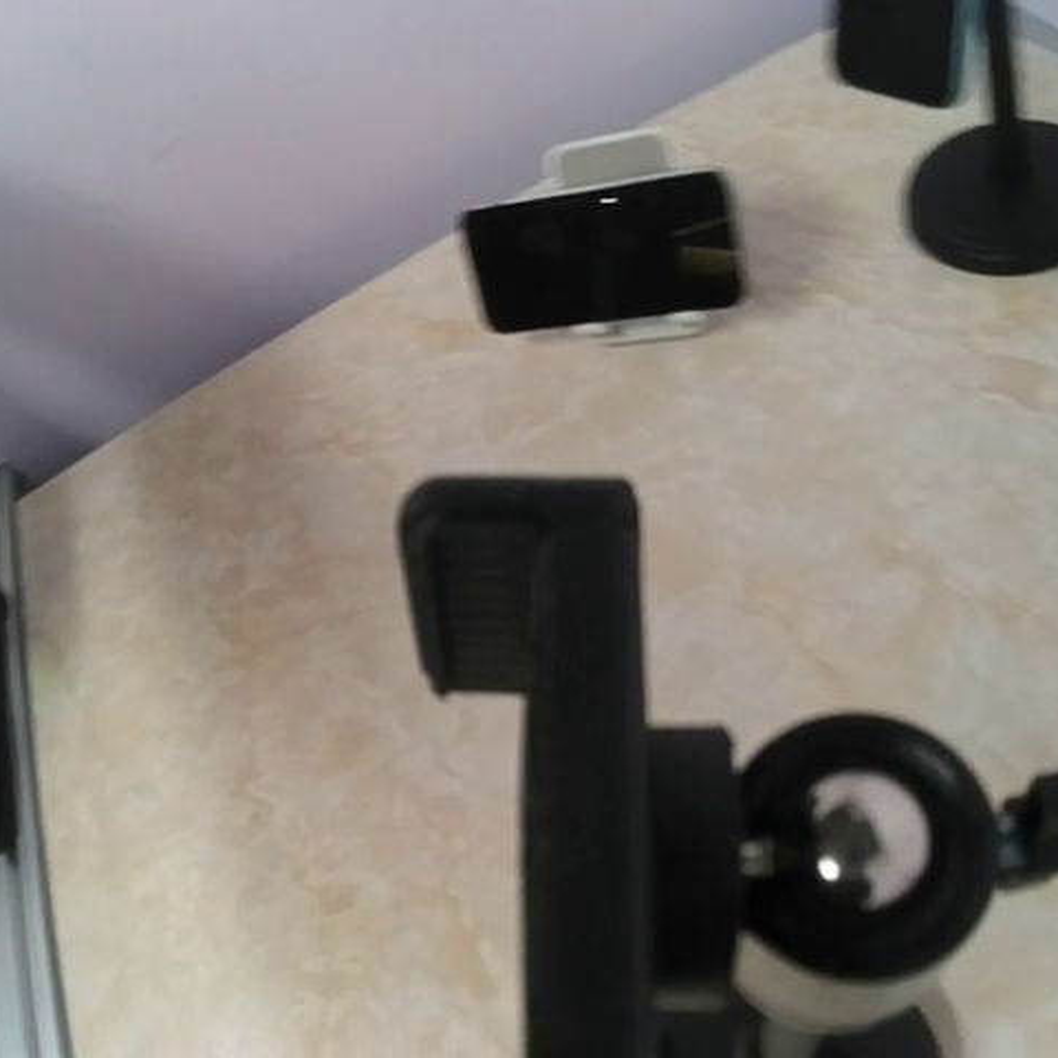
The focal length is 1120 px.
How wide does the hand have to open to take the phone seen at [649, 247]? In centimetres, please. 6.9 centimetres.
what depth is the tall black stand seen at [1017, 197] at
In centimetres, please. 51.9 centimetres.
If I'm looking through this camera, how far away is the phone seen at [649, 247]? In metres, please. 0.539 metres.
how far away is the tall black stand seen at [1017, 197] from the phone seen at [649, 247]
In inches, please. 7.5 inches.
